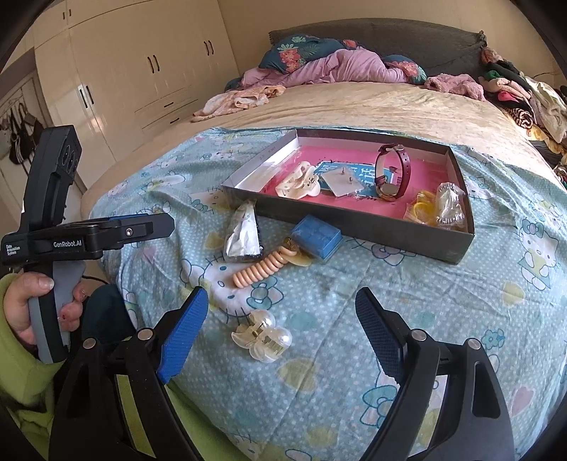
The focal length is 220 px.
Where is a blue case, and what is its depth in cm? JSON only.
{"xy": [318, 237], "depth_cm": 20.1}
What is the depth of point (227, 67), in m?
2.19
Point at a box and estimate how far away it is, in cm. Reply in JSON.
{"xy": [363, 216], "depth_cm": 19.1}
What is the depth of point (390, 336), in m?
0.07
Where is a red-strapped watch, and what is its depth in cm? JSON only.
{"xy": [386, 191], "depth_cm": 24.9}
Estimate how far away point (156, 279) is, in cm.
24.9
